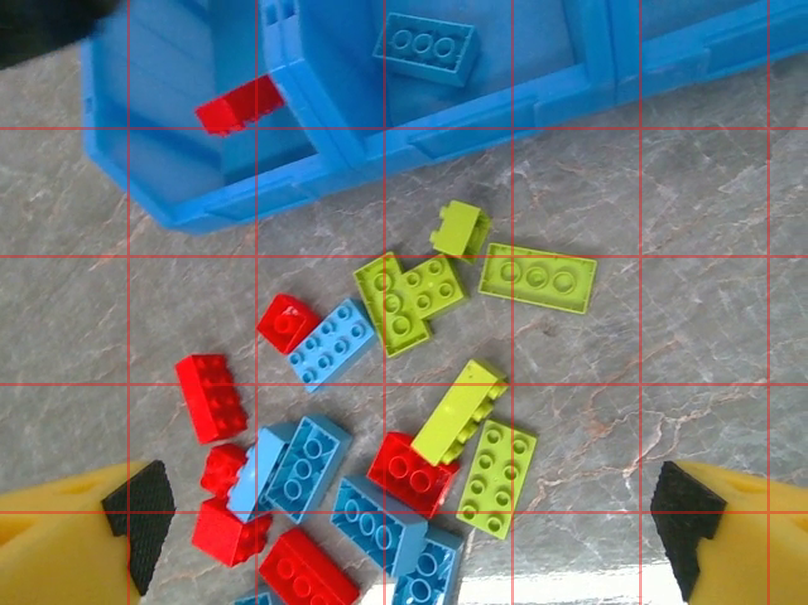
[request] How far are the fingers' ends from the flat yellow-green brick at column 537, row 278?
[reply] roughly 223 millimeters
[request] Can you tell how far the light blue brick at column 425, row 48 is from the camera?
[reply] roughly 327 millimeters
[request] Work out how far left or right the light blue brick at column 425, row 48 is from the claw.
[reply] 11 millimeters to the right
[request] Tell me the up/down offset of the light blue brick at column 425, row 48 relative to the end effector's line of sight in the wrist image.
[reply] 79 millimeters up
